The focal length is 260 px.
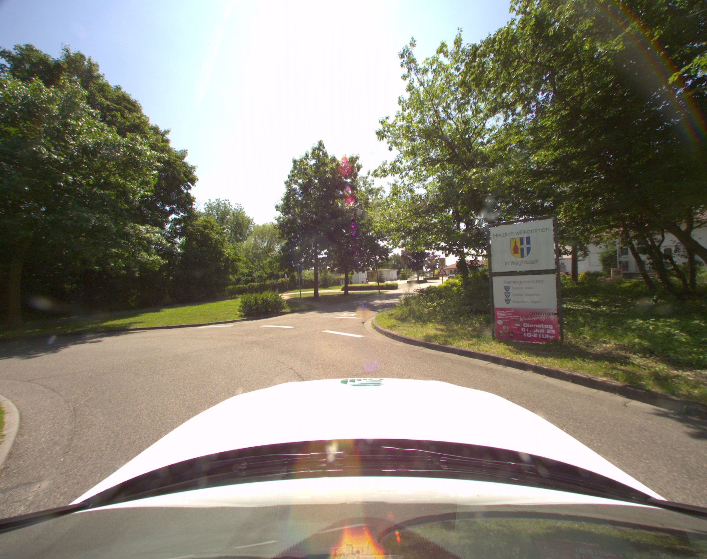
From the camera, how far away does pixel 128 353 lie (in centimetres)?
644

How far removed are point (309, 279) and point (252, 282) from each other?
9311 millimetres

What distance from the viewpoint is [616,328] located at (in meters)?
5.35

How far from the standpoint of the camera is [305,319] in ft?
36.7

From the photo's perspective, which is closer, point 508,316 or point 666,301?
point 508,316

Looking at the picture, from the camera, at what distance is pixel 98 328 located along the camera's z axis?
36.2 feet

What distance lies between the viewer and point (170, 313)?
1584 centimetres

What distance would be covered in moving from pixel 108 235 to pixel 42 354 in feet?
18.3

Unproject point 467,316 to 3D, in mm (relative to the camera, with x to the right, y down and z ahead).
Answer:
(3410, 1178, 8278)

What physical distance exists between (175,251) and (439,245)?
24343 mm

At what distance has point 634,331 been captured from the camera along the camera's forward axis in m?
5.12

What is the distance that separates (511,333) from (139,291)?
24.9m

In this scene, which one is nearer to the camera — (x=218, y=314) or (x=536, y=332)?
(x=536, y=332)

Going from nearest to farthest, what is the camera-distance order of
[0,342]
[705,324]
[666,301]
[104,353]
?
[705,324], [104,353], [666,301], [0,342]

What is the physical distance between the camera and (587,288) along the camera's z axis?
12.7 metres

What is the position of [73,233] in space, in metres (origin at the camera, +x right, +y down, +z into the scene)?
(-10.30, -1.59, 9.55)

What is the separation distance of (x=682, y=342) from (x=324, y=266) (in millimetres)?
24814

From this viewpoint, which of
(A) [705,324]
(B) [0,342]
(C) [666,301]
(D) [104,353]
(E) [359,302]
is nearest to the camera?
(A) [705,324]

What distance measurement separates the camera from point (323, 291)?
109 feet

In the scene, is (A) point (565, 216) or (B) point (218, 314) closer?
(A) point (565, 216)

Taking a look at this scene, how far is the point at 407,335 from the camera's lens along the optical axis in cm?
703

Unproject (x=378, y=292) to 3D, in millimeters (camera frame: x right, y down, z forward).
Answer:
(2033, 1512, 27455)

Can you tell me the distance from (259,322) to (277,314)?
259 cm
